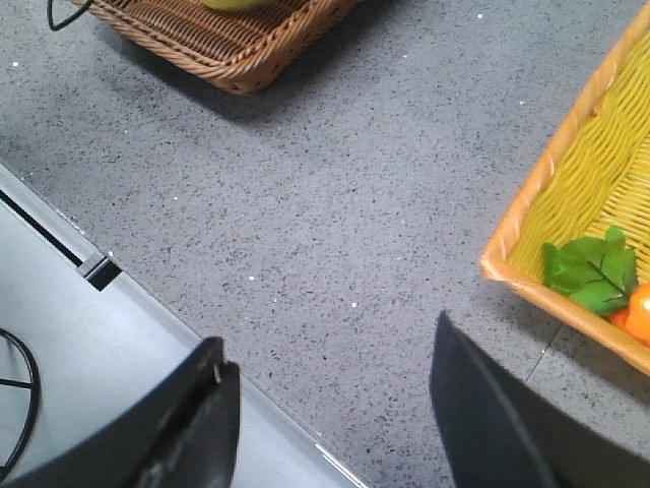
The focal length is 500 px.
Question: What is the range offset of the point at <24, 397> behind the point at <504, 75>?
Answer: The point at <24, 397> is farther by 81.6 cm.

Question: What is the range offset of the point at <92, 100> behind the point at <333, 446>?
Answer: The point at <92, 100> is farther by 16.1 cm.

Question: What is the range offset of the point at <434, 156> behind the point at <645, 259>?
Answer: The point at <434, 156> is farther by 6.7 cm.

Question: Please report the distance between the lens and the point at <588, 370>.
Answer: 29.4 cm, roughly.

Question: What is the distance between the point at <434, 156> and the point at <504, 75>, measured point to point?
Answer: I get 10.4 cm.

Question: Measure how far the point at <333, 446> and the point at <92, 100> are from each other.
Answer: Just about 35.6 cm.

